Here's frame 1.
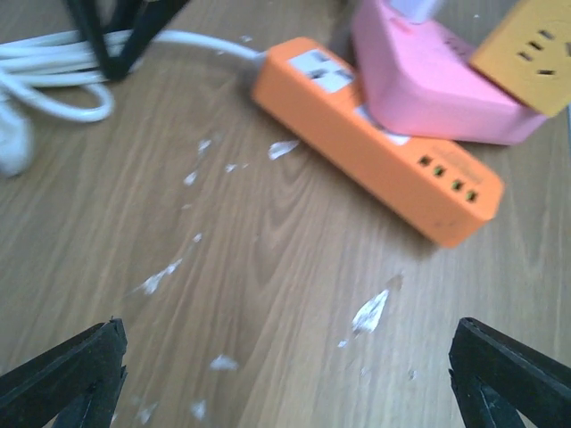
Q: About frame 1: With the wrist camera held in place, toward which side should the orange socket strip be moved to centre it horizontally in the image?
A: left
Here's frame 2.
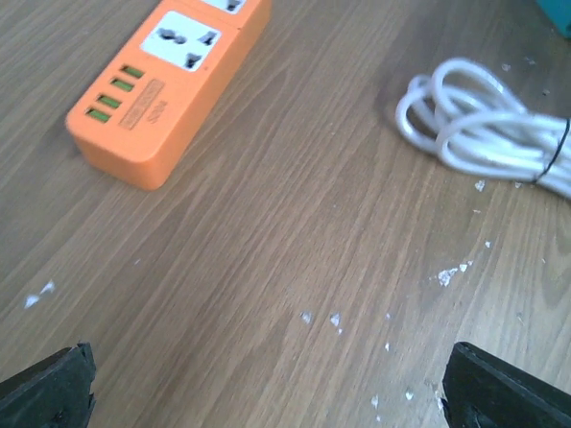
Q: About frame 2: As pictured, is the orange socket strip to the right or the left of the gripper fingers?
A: left
